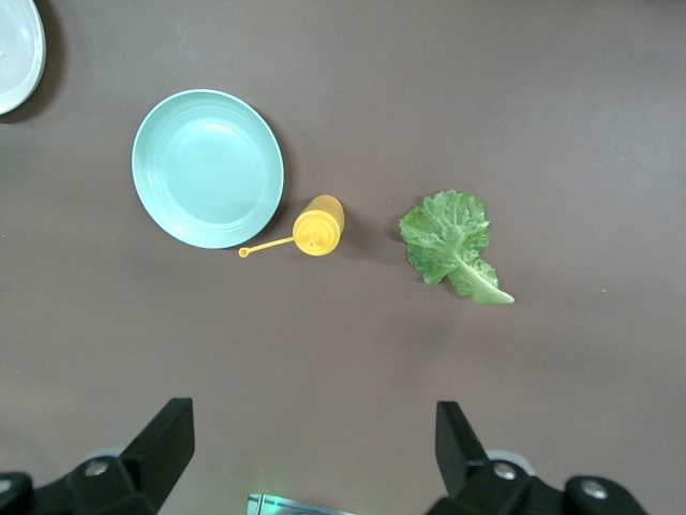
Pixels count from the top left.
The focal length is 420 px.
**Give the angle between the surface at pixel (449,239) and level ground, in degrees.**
7 deg

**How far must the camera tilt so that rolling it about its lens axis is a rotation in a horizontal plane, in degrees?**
15 deg

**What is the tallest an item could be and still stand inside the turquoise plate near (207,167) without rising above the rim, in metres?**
0.02 m

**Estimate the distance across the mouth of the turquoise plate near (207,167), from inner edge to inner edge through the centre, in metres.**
0.19 m

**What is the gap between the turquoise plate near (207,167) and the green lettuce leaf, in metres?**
0.16 m

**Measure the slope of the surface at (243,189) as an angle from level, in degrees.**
2 deg

